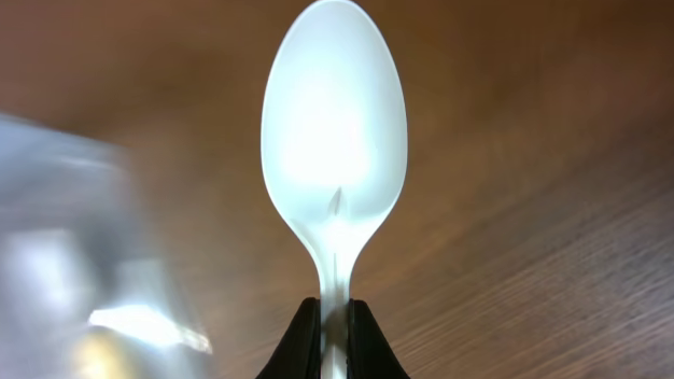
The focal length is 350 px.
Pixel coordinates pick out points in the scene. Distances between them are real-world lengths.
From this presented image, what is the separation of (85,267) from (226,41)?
0.161m

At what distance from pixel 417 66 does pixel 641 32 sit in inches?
4.24

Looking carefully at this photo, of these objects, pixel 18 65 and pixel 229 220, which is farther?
pixel 18 65

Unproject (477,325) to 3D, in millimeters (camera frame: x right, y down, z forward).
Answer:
(71, 69, 178)

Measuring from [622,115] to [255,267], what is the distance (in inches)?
8.02

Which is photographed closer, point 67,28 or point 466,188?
point 466,188

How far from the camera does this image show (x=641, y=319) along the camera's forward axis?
0.548 ft

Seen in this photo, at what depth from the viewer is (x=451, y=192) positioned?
0.595 feet

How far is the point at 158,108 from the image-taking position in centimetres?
20.7

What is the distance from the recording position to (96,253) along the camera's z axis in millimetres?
209

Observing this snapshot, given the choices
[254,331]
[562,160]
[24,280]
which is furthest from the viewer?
[24,280]

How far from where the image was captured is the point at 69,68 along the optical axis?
216 mm

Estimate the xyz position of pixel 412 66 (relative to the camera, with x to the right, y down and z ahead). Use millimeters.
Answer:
(40, -66, 186)

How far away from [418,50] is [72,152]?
215 mm

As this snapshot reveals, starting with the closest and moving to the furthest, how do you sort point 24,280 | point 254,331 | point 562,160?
point 562,160
point 254,331
point 24,280

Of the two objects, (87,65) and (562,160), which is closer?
(562,160)

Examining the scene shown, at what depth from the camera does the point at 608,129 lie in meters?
0.171

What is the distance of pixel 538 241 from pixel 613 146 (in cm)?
5.8

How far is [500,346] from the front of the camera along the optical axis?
0.176 metres

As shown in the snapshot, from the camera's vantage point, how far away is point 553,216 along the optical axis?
0.570 ft

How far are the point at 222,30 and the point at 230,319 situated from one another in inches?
6.56

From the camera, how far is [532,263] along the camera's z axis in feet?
0.573

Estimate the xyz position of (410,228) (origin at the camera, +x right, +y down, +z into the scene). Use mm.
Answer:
(39, 21, 184)
